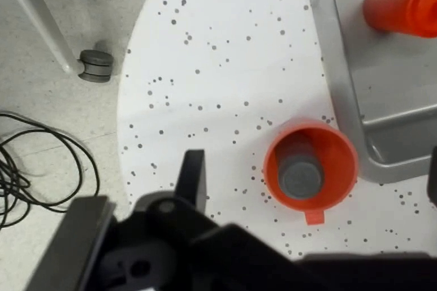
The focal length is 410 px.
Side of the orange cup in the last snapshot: right.
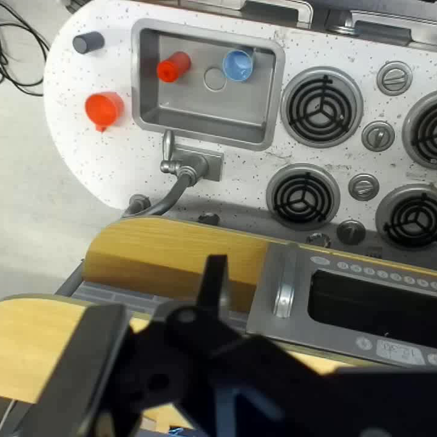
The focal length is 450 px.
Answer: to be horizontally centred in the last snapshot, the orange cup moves right.
